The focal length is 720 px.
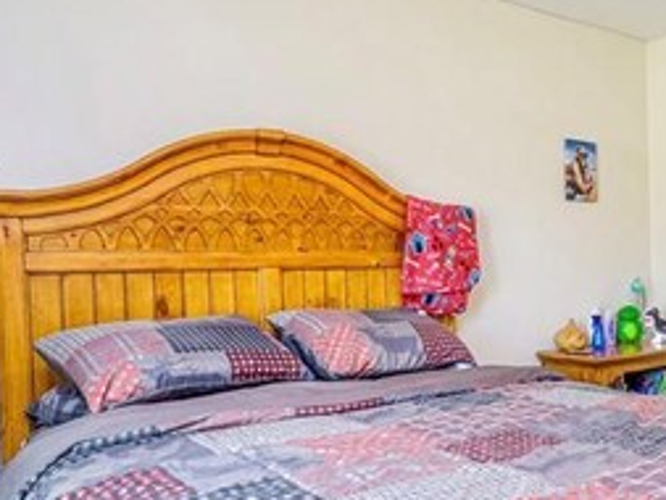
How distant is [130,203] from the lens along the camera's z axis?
8.05 ft

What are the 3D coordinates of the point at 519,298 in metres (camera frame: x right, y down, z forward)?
(0.87, 0.23, 3.23)

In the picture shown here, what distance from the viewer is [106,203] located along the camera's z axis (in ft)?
7.97

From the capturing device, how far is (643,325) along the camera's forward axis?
343cm

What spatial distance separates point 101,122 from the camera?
2.51 meters

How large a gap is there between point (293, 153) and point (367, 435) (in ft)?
4.44

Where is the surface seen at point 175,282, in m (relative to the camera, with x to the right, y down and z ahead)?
(-0.48, 0.11, 2.49)

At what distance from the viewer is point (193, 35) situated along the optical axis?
104 inches

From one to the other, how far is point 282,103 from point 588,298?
174 cm

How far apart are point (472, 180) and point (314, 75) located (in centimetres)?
82

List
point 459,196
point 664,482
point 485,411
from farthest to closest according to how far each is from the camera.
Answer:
point 459,196 → point 485,411 → point 664,482

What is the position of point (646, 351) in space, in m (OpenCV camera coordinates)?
(1.48, 0.48, 3.17)

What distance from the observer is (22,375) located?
229 cm

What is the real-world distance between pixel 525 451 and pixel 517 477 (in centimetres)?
18

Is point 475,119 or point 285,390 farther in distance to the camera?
point 475,119

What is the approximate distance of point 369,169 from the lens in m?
2.88

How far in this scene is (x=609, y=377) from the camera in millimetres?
2996

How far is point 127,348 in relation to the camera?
2.05m

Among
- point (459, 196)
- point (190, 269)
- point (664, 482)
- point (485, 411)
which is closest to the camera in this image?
point (664, 482)

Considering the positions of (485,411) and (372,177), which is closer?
(485,411)

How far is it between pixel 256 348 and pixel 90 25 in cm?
116

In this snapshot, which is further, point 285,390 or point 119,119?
point 119,119

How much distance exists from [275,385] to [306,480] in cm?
81
